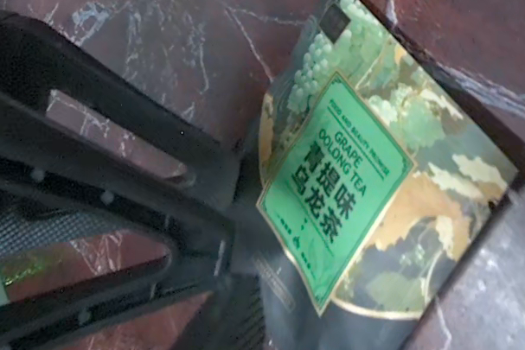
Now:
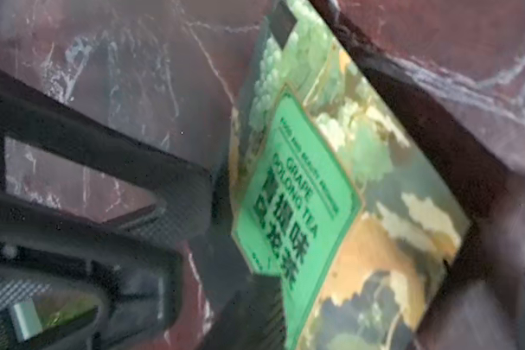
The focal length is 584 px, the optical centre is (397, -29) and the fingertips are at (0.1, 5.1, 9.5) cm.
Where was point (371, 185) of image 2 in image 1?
[422, 150]
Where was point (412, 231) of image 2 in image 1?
[461, 183]
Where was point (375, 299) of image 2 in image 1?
[420, 241]
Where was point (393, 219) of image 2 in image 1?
[443, 175]
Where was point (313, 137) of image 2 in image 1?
[364, 115]
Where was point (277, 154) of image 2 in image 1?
[324, 130]
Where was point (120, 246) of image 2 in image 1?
[192, 207]
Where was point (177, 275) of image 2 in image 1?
[233, 238]
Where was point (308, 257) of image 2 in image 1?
[354, 213]
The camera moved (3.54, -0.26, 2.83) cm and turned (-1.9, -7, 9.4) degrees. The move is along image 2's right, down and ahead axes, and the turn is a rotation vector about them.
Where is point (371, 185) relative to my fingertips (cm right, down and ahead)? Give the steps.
Match in image 1: (422, 150)
Lens distortion: small
Without the rotation = (422, 150) rotated by (1.9, 7, -9.4) degrees = (521, 119)
Shift in x = 521 − 371 = 150 px
Pixels from centre = 521 − 397 = 124 px
Depth = (focal length × move right − pixels from centre × move ahead) ÷ shift = (584 × 3.54 − 124 × 2.83) ÷ 150 = (2067.36 − 350.92) ÷ 150 = 1716.44 ÷ 150 = 11.4 cm
Right of the camera ≈ -0.5 cm
Down from the camera ≈ 3.9 cm
Offset = (right, down, depth) − fingertips = (-0.5, 3.9, 11.4) − (0.1, 5.1, 9.5) = (-0.6, -1.2, 1.9) cm
Between the fingers? no
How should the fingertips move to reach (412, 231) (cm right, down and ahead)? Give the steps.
Match in image 1: (461, 183)
Lens distortion: small
Without the rotation = (461, 183) rotated by (1.9, 7, -9.4) degrees = (566, 147)
Shift in x = 566 − 412 = 154 px
Pixels from centre = 566 − 397 = 169 px
Depth = (focal length × move right − pixels from centre × move ahead) ÷ shift = (584 × 3.54 − 169 × 2.83) ÷ 154 = (2067.36 − 478.27) ÷ 154 = 1589.09 ÷ 154 = 10.3 cm
Right of the camera ≈ 0.3 cm
Down from the camera ≈ 4.3 cm
Offset = (right, down, depth) − fingertips = (0.3, 4.3, 10.3) − (0.1, 5.1, 9.5) = (0.2, -0.8, 0.8) cm
Between the fingers? maybe
